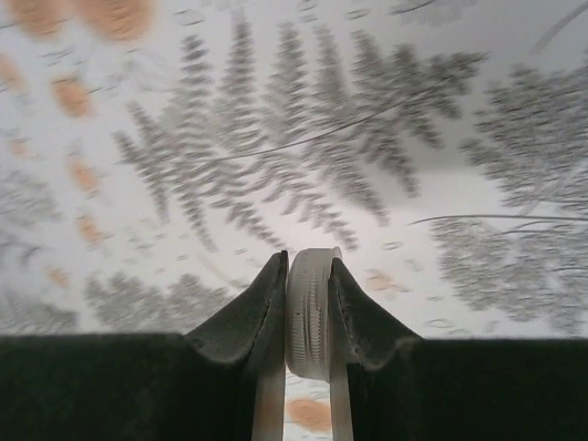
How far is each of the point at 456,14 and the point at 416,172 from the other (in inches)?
2.10

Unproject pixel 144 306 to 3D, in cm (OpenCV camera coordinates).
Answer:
(-8.9, 5.1, 26.5)

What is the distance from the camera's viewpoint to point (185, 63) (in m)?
0.168

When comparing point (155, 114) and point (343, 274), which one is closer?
point (343, 274)

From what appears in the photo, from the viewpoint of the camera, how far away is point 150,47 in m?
0.170

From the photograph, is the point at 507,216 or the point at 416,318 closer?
the point at 507,216

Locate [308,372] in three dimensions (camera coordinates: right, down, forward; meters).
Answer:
(0.004, 0.044, 0.127)

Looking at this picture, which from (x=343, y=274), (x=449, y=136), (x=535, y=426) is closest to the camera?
(x=535, y=426)

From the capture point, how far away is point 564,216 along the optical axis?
5.64 inches

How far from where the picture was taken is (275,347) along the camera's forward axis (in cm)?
8.6

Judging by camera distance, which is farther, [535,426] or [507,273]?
[507,273]

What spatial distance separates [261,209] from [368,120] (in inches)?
2.53

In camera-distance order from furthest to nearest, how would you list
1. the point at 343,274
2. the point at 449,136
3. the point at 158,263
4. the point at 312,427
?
the point at 312,427 → the point at 158,263 → the point at 449,136 → the point at 343,274

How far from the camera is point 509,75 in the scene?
12.8 cm

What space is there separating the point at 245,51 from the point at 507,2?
8.7 centimetres

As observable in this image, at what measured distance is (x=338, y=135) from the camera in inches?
6.28

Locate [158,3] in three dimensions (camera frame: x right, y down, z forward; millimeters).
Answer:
(-50, -80, 159)

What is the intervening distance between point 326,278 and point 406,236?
0.057m

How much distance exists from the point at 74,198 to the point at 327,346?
0.583 feet

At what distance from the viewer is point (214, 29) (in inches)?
6.15

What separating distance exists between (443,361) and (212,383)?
2.5 cm

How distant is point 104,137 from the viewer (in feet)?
0.673

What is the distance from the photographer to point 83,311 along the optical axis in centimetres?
29.6
